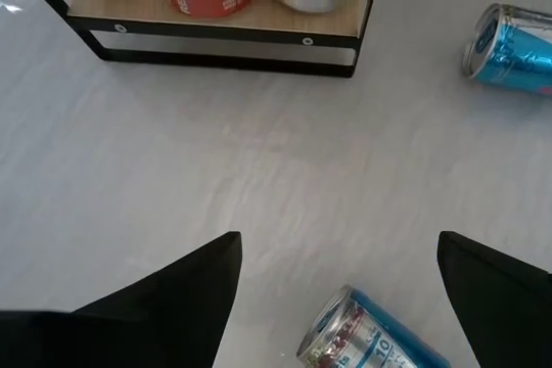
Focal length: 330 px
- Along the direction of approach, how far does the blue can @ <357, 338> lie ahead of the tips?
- Approximately 3.6 centimeters
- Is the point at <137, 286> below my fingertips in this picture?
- Yes
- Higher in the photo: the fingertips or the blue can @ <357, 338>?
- The fingertips
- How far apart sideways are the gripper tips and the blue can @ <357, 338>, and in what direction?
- Right by 1.6 centimeters
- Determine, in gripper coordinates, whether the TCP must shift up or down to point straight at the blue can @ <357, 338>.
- Down
